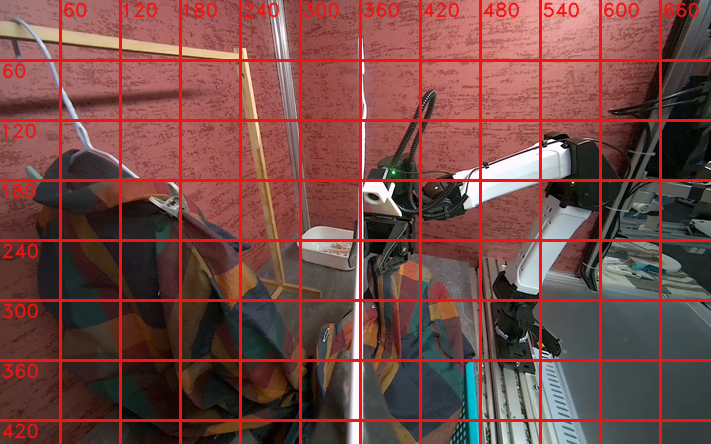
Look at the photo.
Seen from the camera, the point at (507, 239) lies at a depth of eight hundred forty-five millimetres.
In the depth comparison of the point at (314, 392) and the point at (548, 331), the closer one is the point at (314, 392).
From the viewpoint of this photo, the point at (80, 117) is four hundred sixteen millimetres away.
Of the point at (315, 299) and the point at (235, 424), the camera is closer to the point at (235, 424).
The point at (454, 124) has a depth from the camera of seven hundred sixty-seven millimetres.
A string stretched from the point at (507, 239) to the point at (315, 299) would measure six hundred sixty-four millimetres.
